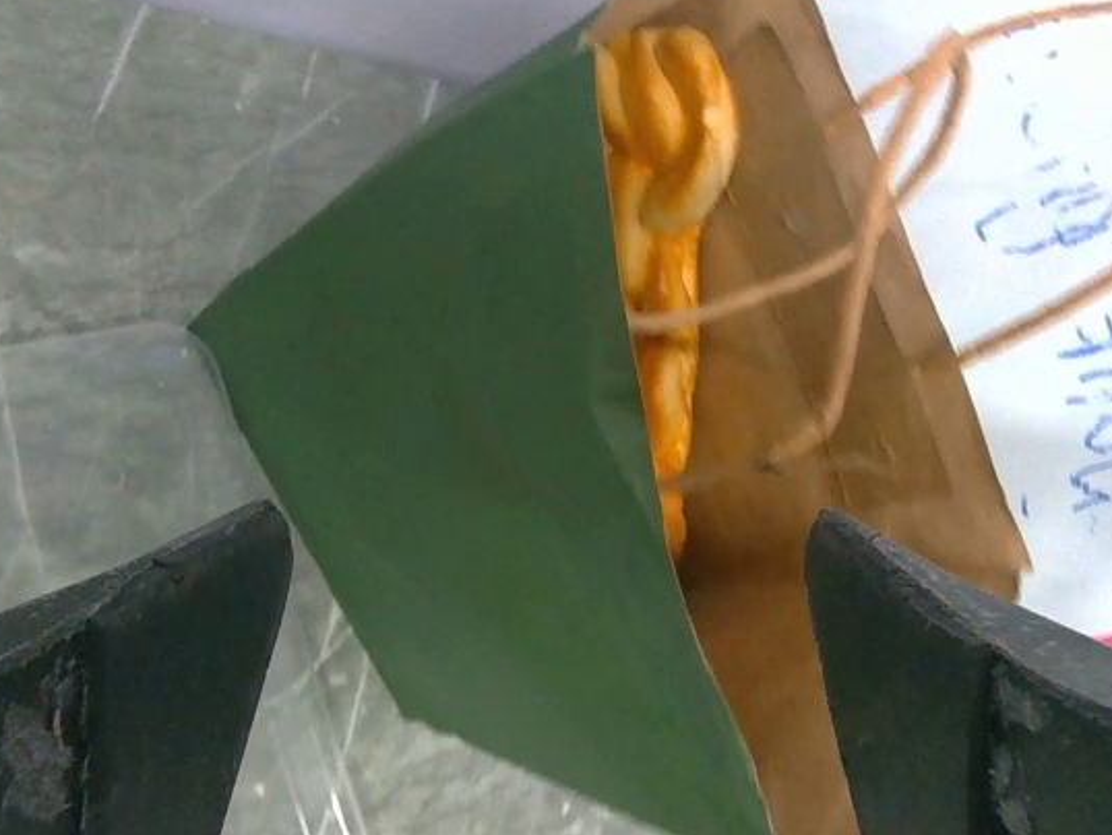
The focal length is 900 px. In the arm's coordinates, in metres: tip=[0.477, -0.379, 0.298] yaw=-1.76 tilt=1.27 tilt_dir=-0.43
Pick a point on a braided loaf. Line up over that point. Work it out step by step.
Braided loaf: at (660, 118)
Going straight down, the gripper lands at: (147, 610)
Error right in the picture ~ 0.080 m
Error up in the picture ~ 0.143 m
Picture right, in the arm's axes = (cos(yaw), sin(yaw)) = (cos(-1.76), sin(-1.76)) = (-0.188, -0.982)
Picture up, in the arm's axes = (-sin(yaw), cos(yaw)) = (0.982, -0.188)
Move = error right * picture right + error up * picture up = 0.080 * (-0.188, -0.982) + 0.143 * (0.982, -0.188) = (0.125, -0.105) m
Target = tip + move = (0.477, -0.379) + (0.125, -0.105) = (0.602, -0.484) m
Length of the move = sqrt(0.125**2 + (-0.105)**2) = 0.163 m
Lined up to begin with (within 0.02 m)? 0.163 >= 0.02, so no
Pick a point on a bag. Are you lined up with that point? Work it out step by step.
Bag: at (470, 470)
Going straight down, the gripper lands at: (147, 610)
Error right in the picture ~ 0.040 m
Error up in the picture ~ 0.031 m
Picture right, in the arm's axes = (cos(yaw), sin(yaw)) = (cos(-1.76), sin(-1.76)) = (-0.188, -0.982)
Picture up, in the arm's axes = (-sin(yaw), cos(yaw)) = (0.982, -0.188)
Move = error right * picture right + error up * picture up = 0.040 * (-0.188, -0.982) + 0.031 * (0.982, -0.188) = (0.023, -0.045) m
Target = tip + move = (0.477, -0.379) + (0.023, -0.045) = (0.500, -0.424) m
Length of the move = sqrt(0.023**2 + (-0.045)**2) = 0.051 m
Lined up (within 0.02 m)? 0.051 >= 0.02, so no
